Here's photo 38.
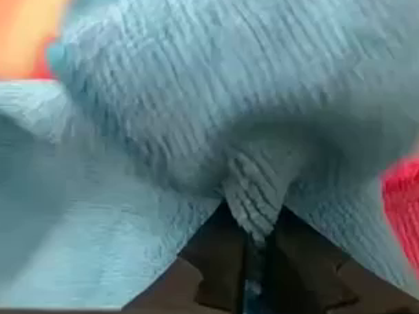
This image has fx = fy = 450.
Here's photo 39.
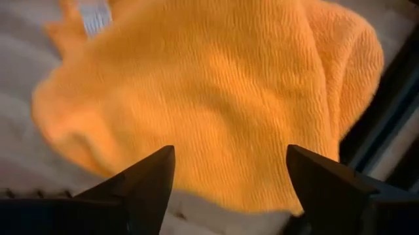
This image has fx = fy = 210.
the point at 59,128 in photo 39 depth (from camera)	147 mm.
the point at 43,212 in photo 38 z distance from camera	147 mm.
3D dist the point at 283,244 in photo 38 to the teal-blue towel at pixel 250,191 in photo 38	15 mm.
